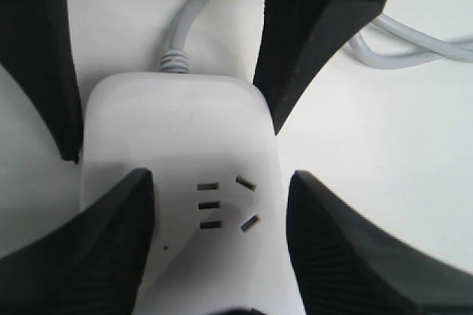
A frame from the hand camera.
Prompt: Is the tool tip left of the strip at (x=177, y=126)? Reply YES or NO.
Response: NO.

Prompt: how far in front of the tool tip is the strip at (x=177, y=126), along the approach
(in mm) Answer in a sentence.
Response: Counting only the direction the gripper points, the strip at (x=177, y=126) is ahead of the jaw tips by 29 mm.

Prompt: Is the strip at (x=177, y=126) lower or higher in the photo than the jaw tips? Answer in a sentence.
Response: In the photo, the strip at (x=177, y=126) appears higher than the jaw tips.

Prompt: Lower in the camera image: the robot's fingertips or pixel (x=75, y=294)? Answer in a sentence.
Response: Pixel (x=75, y=294) is lower in the camera image.

